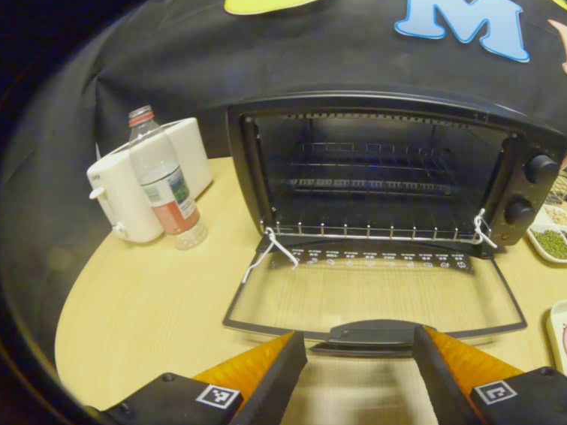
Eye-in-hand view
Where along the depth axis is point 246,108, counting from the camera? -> About 20.0 cm
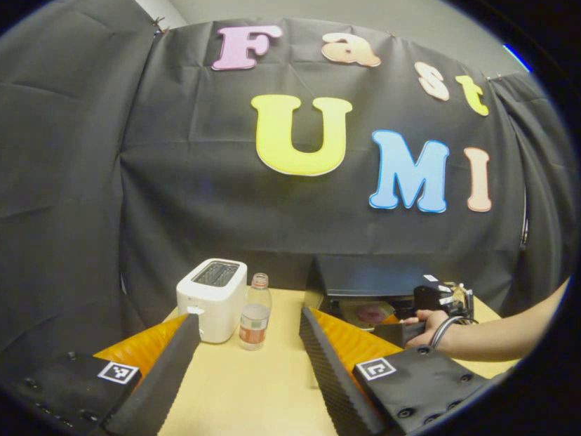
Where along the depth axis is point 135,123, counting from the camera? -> About 65.2 cm
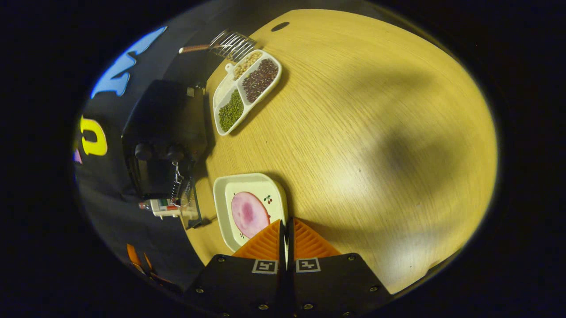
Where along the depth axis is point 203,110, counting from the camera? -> About 28.5 cm
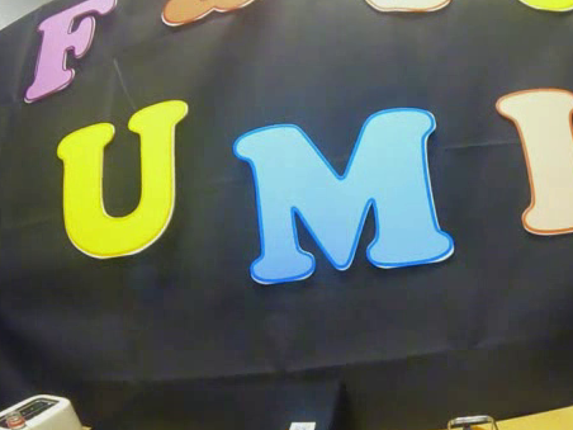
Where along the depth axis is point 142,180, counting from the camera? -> About 72.5 cm
